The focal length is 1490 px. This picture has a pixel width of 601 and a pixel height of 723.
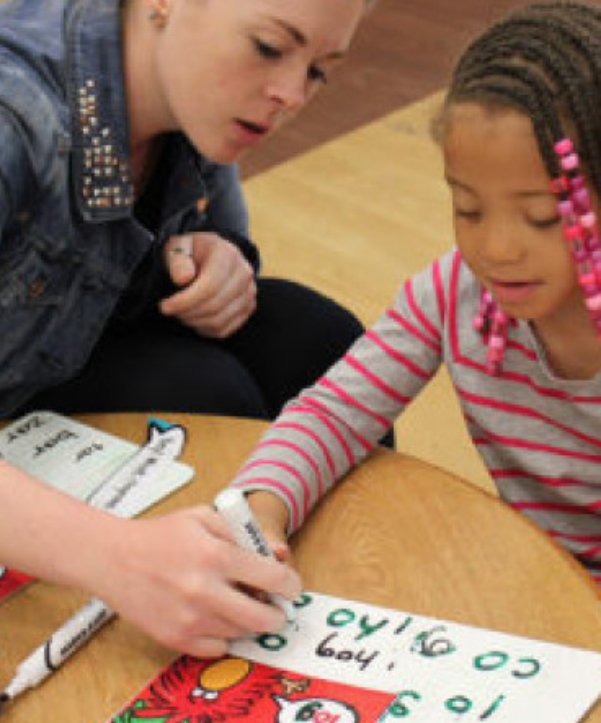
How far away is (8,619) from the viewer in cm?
111

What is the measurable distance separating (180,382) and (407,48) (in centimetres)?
260

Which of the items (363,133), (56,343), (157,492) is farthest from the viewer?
(363,133)

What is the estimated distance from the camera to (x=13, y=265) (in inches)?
57.4

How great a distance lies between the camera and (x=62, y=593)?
1138 mm

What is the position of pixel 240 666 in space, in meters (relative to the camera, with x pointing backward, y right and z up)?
(-1.04, -0.04, -0.21)

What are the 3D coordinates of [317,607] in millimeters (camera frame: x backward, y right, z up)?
(-1080, 12, -178)

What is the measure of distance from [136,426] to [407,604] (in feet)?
1.20

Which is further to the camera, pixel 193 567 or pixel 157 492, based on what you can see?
pixel 157 492

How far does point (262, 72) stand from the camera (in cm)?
141

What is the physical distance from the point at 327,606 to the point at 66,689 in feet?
0.64

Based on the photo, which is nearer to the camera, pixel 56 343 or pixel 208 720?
pixel 208 720

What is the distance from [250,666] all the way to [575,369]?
0.41m

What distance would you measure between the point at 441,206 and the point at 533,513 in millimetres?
1821

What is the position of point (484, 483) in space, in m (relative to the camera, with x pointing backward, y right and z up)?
(-2.30, 0.28, -0.19)

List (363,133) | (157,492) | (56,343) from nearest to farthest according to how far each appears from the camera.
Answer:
1. (157,492)
2. (56,343)
3. (363,133)

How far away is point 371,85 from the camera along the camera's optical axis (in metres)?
3.87

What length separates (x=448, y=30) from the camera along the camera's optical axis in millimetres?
4096

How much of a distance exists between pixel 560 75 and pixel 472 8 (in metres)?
3.17

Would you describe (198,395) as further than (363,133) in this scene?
No

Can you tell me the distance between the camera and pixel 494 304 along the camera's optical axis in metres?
1.27

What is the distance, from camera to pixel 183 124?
150 cm

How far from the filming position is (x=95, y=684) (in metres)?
1.04
